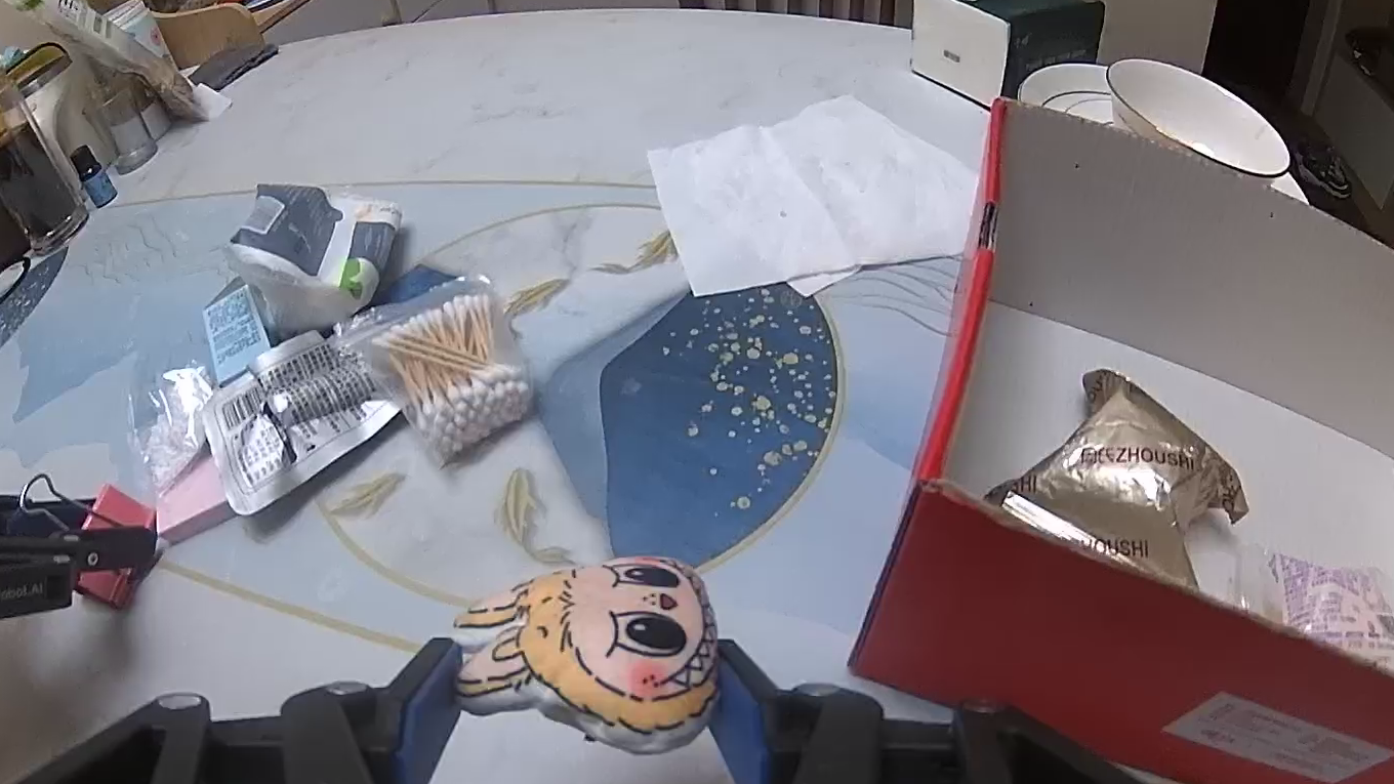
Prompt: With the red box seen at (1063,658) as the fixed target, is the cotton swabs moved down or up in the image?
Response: Down.

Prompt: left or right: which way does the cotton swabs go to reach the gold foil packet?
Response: Right.

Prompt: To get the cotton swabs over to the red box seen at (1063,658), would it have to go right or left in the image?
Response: Right.

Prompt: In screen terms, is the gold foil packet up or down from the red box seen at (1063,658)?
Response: Up.

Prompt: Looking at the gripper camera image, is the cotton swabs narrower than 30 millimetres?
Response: No.

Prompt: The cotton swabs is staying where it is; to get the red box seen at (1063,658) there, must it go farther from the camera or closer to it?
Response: Farther.

